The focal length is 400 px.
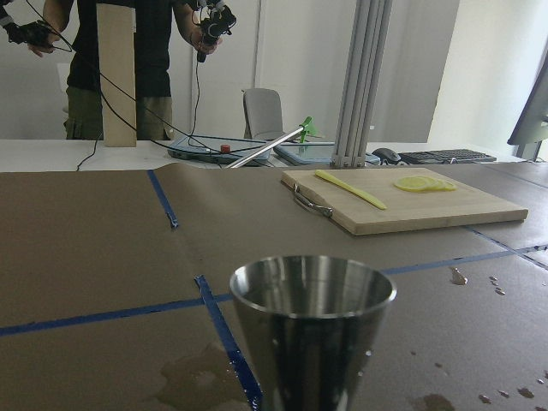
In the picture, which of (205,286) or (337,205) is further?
(337,205)

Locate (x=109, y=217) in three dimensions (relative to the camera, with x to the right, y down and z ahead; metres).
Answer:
(-0.204, 0.012, 0.491)

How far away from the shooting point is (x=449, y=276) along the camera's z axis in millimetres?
432

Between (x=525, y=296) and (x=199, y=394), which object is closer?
(x=199, y=394)

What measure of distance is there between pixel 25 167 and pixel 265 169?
61.8cm

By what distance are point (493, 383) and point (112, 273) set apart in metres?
0.331

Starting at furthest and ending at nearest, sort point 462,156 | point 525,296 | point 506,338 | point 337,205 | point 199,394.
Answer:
point 462,156, point 337,205, point 525,296, point 506,338, point 199,394

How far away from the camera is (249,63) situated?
8.543 feet

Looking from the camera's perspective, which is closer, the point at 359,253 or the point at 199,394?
the point at 199,394

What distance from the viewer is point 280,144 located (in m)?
1.324

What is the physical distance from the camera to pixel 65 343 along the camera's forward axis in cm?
28.6

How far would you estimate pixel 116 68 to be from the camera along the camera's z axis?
113.9 centimetres

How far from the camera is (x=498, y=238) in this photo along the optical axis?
0.548 meters

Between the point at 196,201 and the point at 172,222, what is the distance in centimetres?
8.3

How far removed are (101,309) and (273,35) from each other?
2583 mm

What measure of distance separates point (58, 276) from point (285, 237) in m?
0.245

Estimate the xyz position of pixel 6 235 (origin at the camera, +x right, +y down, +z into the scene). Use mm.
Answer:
(-288, 29, 427)

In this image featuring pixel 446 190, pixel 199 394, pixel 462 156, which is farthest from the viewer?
pixel 462 156

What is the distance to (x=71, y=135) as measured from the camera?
60.89 inches

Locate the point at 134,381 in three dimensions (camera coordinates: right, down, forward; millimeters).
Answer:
(-91, 113, 259)

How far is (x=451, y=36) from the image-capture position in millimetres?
2356

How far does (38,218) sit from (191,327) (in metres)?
0.276

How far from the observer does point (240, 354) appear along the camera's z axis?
0.292 meters
